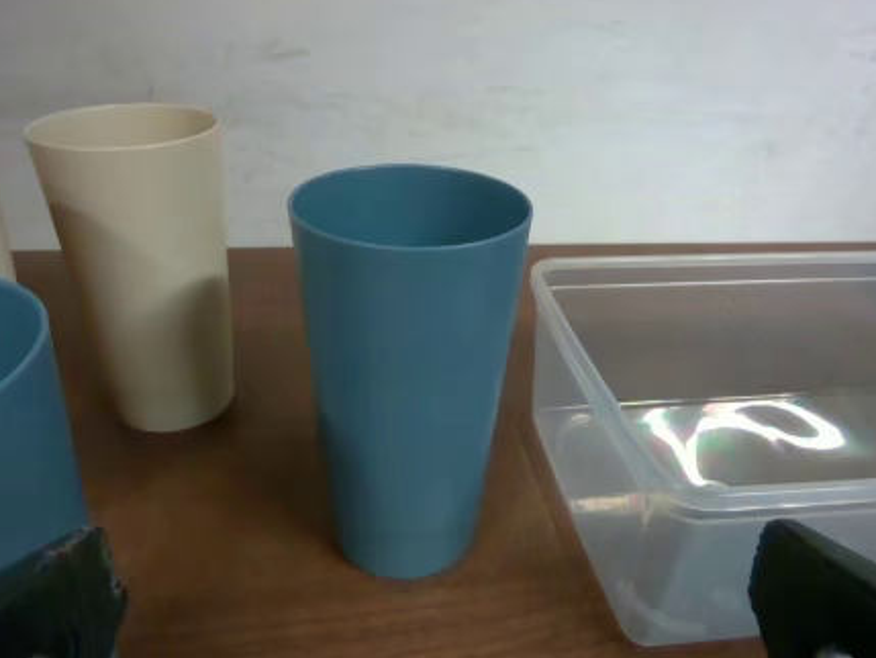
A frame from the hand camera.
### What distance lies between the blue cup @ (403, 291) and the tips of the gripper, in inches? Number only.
5.0

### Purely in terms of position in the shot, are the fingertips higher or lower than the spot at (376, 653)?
Higher.

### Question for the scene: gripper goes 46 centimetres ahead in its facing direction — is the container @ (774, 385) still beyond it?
No.

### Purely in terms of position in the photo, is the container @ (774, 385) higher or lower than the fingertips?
Higher.

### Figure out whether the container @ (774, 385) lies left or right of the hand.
right

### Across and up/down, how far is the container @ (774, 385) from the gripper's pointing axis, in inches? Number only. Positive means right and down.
8.4, 5.9

